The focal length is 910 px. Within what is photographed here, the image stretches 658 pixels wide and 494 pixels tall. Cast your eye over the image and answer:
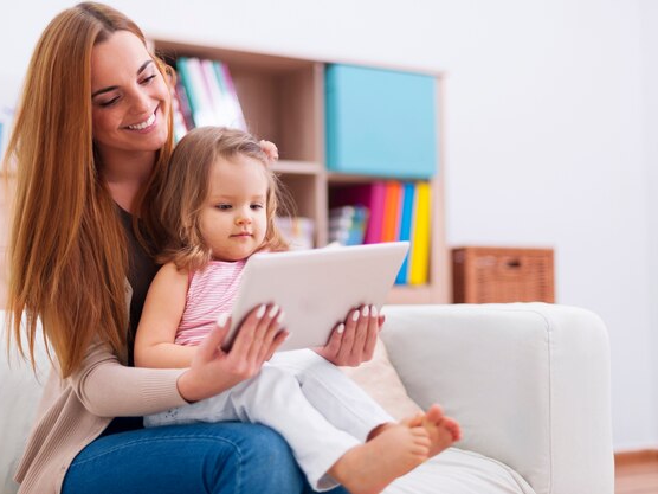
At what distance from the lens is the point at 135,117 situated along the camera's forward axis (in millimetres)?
1359

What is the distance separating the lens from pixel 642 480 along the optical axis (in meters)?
3.27

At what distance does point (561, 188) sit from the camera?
373 centimetres

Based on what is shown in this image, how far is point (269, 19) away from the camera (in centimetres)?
318

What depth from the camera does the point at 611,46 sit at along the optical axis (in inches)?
152

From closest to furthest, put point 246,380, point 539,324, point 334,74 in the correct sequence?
point 246,380, point 539,324, point 334,74

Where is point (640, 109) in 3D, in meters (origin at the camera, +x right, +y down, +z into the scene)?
(1.34, -0.59, 3.90)

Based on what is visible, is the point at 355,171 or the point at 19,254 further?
the point at 355,171

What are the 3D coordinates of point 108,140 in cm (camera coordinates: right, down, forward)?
(-34, -16, 138)

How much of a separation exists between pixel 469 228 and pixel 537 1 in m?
1.01

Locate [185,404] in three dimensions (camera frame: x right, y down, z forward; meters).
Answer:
(-0.20, 0.21, 1.23)

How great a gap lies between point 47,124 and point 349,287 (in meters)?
0.50

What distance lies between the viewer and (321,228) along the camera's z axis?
2824 millimetres

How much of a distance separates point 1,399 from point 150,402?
1.50 ft

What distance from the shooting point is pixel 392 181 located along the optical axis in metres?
3.00

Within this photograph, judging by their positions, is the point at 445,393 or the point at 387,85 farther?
the point at 387,85

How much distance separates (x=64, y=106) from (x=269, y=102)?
1774mm

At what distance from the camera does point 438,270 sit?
305 cm

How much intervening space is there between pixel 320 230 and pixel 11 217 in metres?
1.55

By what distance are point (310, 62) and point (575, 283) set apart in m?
1.55

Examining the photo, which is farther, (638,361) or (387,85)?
(638,361)

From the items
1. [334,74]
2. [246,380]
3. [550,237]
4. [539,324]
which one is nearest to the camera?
[246,380]

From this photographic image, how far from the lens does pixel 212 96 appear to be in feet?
8.82
